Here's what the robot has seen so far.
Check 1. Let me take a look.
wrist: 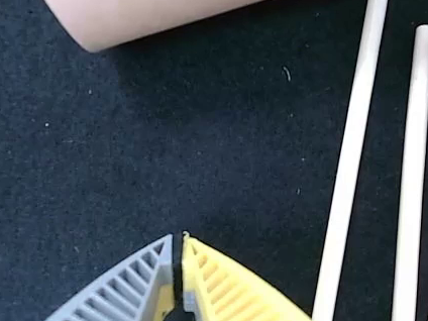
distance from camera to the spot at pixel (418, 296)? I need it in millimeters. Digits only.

133

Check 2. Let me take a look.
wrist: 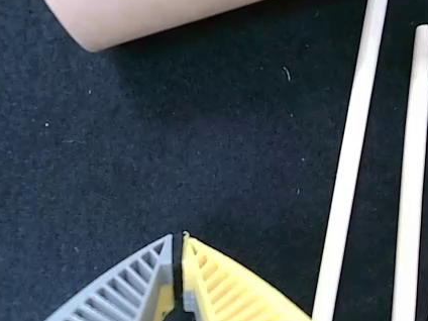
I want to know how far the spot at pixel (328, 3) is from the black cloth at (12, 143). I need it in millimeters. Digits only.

104

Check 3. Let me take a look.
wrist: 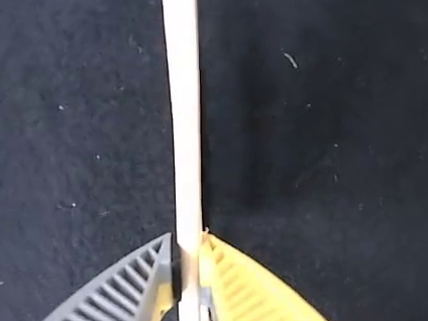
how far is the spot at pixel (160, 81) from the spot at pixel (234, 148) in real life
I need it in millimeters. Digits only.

28

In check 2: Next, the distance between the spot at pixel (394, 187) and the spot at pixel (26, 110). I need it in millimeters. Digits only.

111

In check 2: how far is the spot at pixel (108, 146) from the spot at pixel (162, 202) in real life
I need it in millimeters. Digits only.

23

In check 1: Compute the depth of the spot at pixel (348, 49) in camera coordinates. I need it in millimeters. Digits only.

141

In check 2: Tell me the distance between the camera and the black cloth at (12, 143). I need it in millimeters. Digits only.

135

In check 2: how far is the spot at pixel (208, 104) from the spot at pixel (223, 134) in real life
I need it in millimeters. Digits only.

10

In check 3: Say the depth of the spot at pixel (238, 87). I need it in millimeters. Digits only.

126

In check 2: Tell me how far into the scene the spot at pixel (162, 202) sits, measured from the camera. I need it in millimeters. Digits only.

134

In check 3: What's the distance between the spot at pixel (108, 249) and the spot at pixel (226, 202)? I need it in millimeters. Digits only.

40

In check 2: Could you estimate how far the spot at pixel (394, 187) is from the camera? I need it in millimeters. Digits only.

137

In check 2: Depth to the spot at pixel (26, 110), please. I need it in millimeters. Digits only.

136

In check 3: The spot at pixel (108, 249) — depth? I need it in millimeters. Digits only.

140

